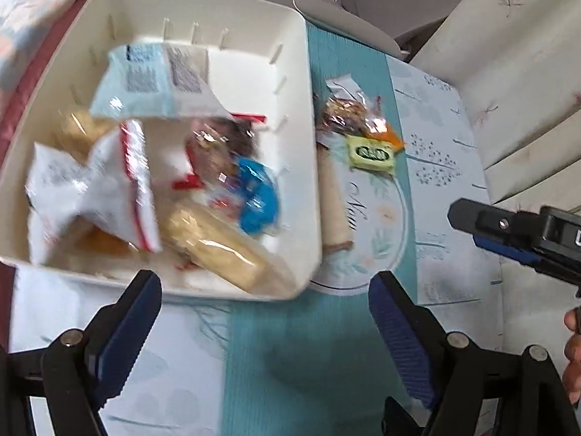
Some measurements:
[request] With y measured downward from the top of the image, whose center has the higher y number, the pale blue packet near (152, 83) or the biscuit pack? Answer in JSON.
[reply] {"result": "the biscuit pack"}
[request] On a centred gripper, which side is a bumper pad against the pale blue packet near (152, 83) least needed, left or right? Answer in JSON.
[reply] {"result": "right"}
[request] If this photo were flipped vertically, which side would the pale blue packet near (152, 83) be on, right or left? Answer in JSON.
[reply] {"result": "left"}
